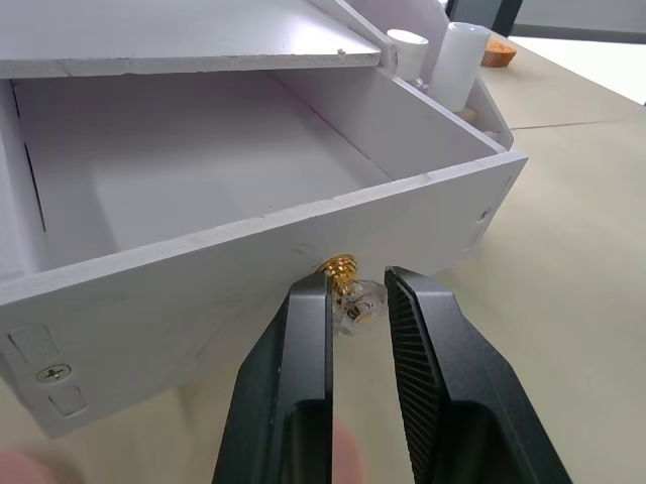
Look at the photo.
Please report the distance between the lens and the spot at 462,74. Round it.

Close to 24 centimetres.

Quick one: depth of the spot at 150,225? Round it.

Depth: 14 centimetres.

which one closer to camera, the spot at 150,291 or the spot at 494,207?

I'd say the spot at 150,291.

